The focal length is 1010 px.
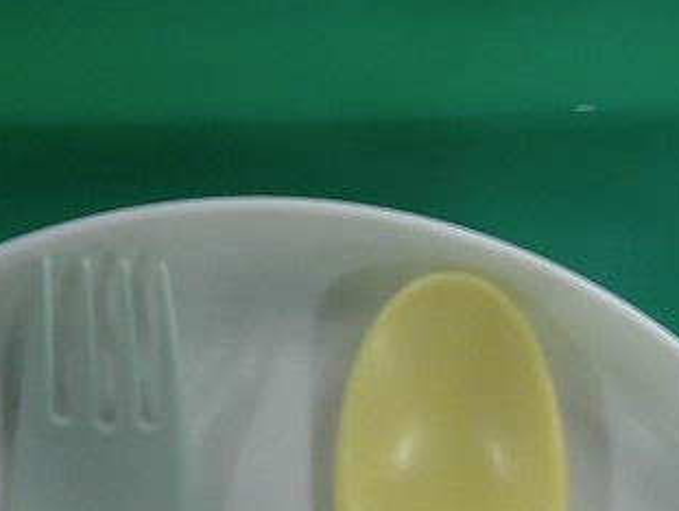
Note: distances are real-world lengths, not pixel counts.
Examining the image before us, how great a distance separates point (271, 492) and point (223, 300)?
29mm

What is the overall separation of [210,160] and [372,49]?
3.2cm

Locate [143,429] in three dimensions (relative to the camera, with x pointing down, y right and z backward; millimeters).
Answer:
(24, -28, -142)

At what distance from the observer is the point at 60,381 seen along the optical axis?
0.141 metres

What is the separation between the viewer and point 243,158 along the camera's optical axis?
15.7 centimetres

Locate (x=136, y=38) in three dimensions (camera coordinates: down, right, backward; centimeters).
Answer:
(-2.9, -2.7, -13.9)

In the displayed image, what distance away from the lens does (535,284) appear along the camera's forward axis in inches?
5.45

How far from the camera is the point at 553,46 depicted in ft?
0.471

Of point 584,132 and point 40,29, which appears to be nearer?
point 40,29

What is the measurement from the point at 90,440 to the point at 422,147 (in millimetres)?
66

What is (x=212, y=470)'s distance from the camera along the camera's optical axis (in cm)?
14.7

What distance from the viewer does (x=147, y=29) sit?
137 millimetres

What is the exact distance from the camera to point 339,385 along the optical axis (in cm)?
14.8

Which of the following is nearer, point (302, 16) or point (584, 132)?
point (302, 16)

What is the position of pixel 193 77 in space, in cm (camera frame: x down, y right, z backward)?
(-2.5, -2.1, -14.7)

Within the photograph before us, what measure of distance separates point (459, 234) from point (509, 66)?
0.027 m

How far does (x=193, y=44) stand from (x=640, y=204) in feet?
0.236

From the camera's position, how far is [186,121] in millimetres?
156

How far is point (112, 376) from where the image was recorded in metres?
0.141

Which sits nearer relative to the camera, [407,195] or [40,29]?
[40,29]
